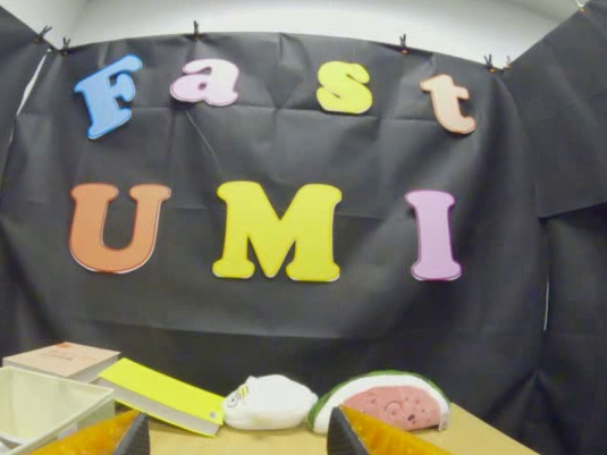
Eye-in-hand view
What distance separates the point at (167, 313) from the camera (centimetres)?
Seen from the camera, the point at (167, 313) lies at a depth of 93 centimetres.
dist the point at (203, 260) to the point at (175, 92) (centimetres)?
distance from the point at (203, 260) to the point at (175, 92) is roughly 66 centimetres
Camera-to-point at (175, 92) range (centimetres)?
The point at (175, 92) has a depth from the camera of 110 centimetres.
